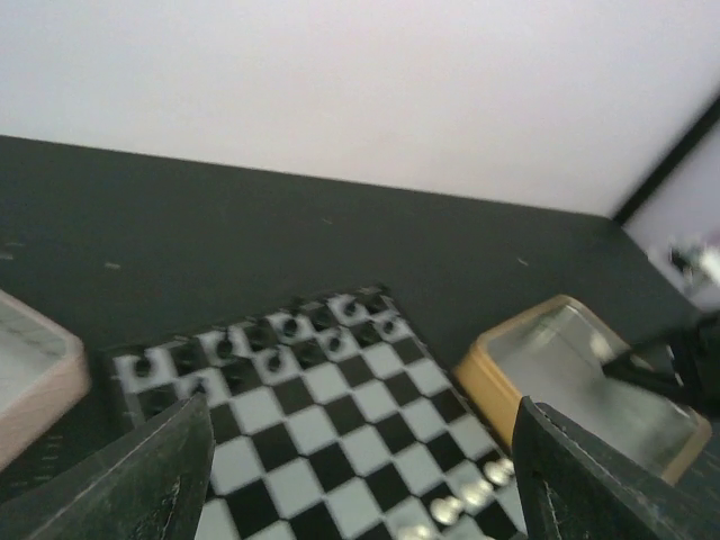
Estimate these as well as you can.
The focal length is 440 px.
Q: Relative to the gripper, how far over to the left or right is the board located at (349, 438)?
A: Left by 0.5 in
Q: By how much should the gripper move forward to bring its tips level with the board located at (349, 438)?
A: About 7.2 in
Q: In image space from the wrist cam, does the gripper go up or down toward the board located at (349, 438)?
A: Down
